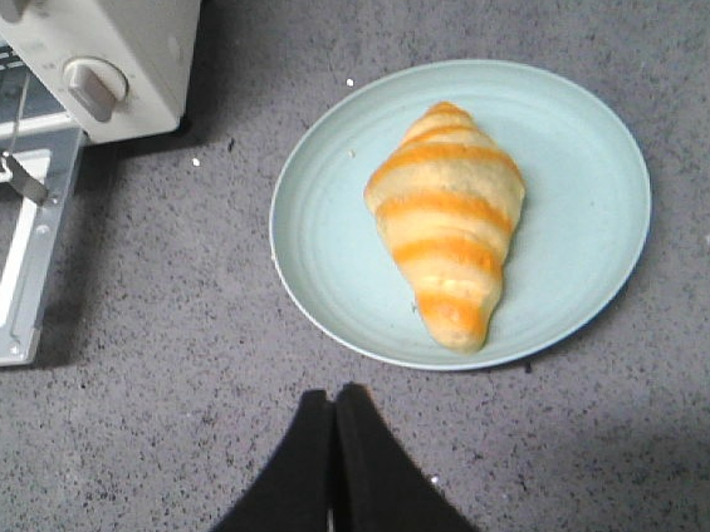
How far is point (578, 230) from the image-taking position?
0.331 m

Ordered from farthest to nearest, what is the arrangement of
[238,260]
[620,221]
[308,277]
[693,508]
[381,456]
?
1. [238,260]
2. [308,277]
3. [620,221]
4. [693,508]
5. [381,456]

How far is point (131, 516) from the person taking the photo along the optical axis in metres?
0.310

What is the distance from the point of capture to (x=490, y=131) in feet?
1.229

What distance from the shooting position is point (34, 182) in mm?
377

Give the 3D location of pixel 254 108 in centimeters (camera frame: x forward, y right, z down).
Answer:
(43.7, -7.1, -11.2)

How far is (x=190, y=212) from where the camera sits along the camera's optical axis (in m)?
0.401

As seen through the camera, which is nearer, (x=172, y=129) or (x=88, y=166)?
(x=172, y=129)

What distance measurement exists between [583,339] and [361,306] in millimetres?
113

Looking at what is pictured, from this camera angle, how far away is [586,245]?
32.5cm

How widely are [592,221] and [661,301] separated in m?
0.053

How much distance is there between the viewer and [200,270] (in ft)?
1.236

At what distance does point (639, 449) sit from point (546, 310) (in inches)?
2.91

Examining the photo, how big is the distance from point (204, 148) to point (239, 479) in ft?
0.748

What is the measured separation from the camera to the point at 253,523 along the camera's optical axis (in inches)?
2.79

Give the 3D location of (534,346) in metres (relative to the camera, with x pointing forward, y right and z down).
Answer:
(0.287, 0.082, 0.037)

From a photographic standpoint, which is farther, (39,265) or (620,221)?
(39,265)

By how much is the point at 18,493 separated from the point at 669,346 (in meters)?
0.339

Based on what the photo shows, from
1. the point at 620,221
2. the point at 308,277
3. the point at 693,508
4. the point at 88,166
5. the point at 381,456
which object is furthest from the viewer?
the point at 88,166

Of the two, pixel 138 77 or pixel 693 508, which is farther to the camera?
pixel 138 77

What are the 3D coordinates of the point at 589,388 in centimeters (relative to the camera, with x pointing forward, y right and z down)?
(29.4, 10.9, 5.7)

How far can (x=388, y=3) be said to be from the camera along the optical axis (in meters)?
0.461

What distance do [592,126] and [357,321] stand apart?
0.547 ft
